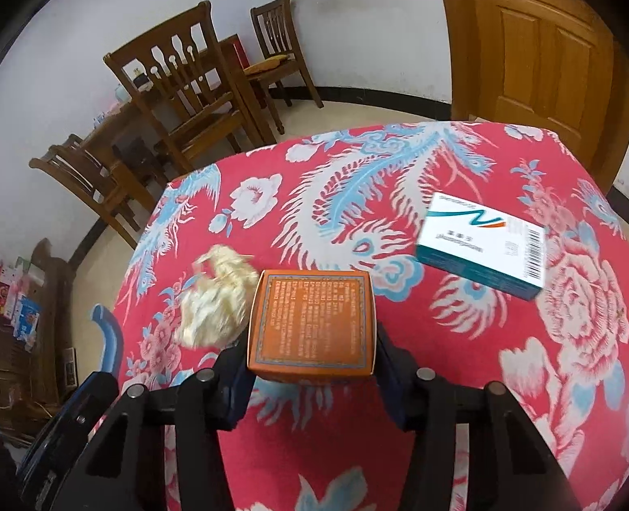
**How far does the spot at <441, 308> sit from the spot at <385, 156> in centimetres? Answer in JSON.**
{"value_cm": 15.7}

**How far does the spot at <186, 187> sit from the spot at <179, 69> in centimetres? Answer in JSON.**
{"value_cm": 71.9}

**How far does the spot at <148, 139> sit from the spot at <297, 413> in centimetres? Answer in JSON.**
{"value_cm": 221.1}

**Camera-to-spot at <385, 156> range in centimetres? Answer in JSON.**
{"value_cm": 22.4}

**checking depth order, the spot at <148, 139> or the spot at <302, 65> nearer the camera? Answer in JSON.**
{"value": "spot at <302, 65>"}

